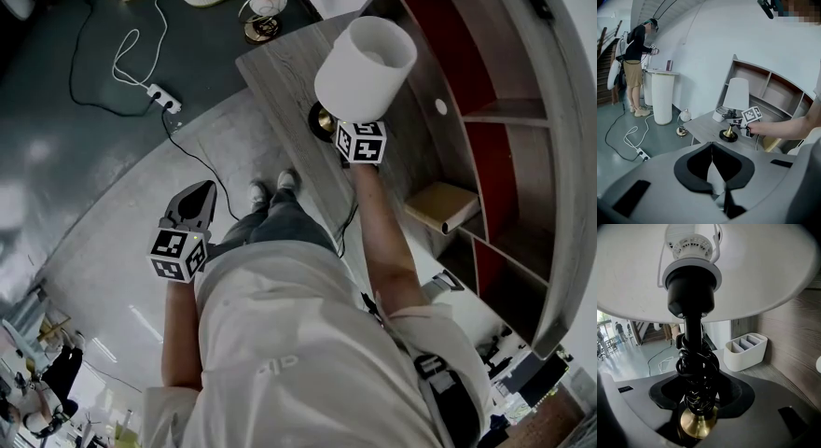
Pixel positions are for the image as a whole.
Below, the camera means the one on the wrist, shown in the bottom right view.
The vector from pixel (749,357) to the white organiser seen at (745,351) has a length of 37 mm.
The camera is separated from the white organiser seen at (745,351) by 202 mm.
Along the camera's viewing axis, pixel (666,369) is 263 mm out.
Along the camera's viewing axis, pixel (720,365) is 270 mm out.
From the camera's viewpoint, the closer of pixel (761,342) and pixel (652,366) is pixel (761,342).
